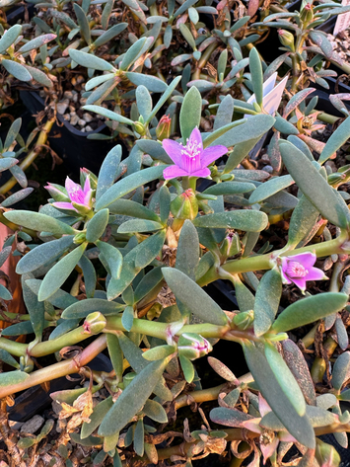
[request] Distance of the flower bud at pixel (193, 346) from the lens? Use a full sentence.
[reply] Seen from the camera, the flower bud at pixel (193, 346) lies at a depth of 17.9 cm.
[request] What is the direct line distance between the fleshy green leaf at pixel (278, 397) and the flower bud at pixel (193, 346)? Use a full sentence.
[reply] The real-world distance between the fleshy green leaf at pixel (278, 397) and the flower bud at pixel (193, 346) is approximately 2.8 cm.
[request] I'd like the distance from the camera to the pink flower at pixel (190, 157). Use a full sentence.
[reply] Relative to the camera, the pink flower at pixel (190, 157) sits at a depth of 19.5 cm.
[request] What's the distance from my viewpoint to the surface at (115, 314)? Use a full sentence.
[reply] In camera coordinates, the surface at (115, 314) has a depth of 21.4 cm.
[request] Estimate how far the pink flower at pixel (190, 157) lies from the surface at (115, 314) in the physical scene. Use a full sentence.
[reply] A string stretched from the surface at (115, 314) to the pink flower at pixel (190, 157) would measure 6.1 cm.
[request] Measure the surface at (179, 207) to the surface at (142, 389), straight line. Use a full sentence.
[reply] The direct distance between the surface at (179, 207) and the surface at (142, 389) works out to 5.9 cm.
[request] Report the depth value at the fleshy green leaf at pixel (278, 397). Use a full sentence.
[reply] The z-distance from the camera to the fleshy green leaf at pixel (278, 397) is 17.8 cm.
